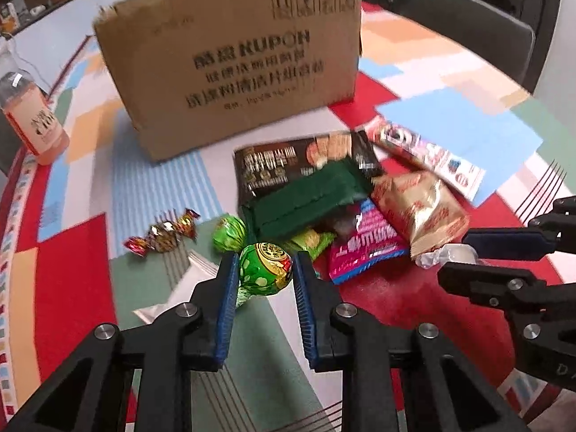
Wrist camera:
Prompt: If the ratio of the length of the cardboard box at pixel (220, 54) to the length of the dark green packet at pixel (274, 217) were reported as less than 1, would that be an error?
Response: Yes

Prompt: If a cloth is pulled across the picture starting from the left edge, which gets covered first: the pink packet at pixel (373, 241) or the dark green packet at pixel (274, 217)?
Response: The dark green packet

Prompt: If someone pokes the right side of the dark green packet at pixel (274, 217) from the camera's perspective, does it slide closer or farther with respect to the pink packet at pixel (373, 241)?
Response: Farther

Prompt: Is a small cleared corner of the counter enough for the cardboard box at pixel (220, 54) if it's enough for the dark green packet at pixel (274, 217)?
Response: No

